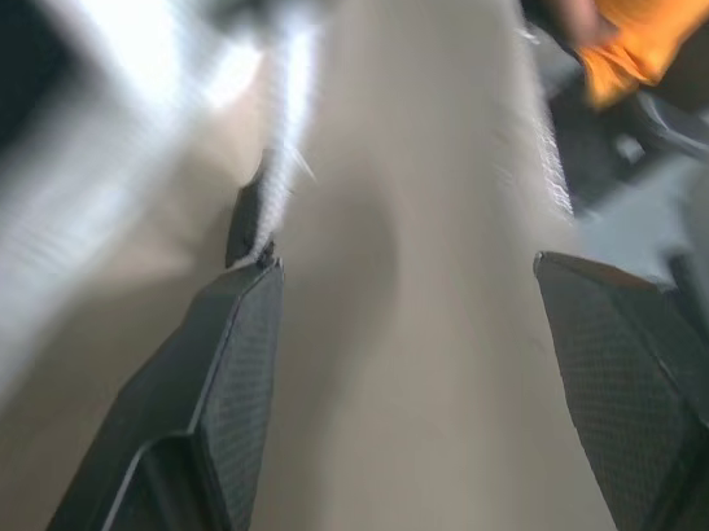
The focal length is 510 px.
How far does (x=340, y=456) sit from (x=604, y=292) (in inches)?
2.17

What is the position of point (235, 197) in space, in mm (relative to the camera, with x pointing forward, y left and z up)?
(115, 27, 15)

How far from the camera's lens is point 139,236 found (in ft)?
0.328

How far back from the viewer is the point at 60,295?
8.6 cm

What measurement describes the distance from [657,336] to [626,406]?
1.1cm

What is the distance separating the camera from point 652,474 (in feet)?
0.206

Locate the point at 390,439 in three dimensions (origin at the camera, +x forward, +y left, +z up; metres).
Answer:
(0.103, -0.007, -0.035)

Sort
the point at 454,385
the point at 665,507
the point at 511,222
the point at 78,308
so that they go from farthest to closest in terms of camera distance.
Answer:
the point at 511,222, the point at 454,385, the point at 78,308, the point at 665,507

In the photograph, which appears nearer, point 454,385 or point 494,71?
point 454,385

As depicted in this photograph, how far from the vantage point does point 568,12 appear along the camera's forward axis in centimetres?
87.1

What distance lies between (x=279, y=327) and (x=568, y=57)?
3.245 feet

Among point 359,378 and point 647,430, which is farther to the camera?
point 359,378

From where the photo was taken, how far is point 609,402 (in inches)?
2.87

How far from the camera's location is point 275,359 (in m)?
0.096

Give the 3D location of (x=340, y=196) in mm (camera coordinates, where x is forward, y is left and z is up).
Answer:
(128, 4, 18)

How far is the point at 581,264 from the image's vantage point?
0.087 metres

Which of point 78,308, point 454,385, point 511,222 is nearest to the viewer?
point 78,308

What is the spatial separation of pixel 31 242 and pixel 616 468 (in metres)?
0.100

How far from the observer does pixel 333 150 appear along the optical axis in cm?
13.3

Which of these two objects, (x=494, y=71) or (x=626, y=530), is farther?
(x=494, y=71)

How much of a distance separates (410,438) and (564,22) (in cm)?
97.8

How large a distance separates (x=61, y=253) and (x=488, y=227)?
11.0 cm

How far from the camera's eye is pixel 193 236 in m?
0.105
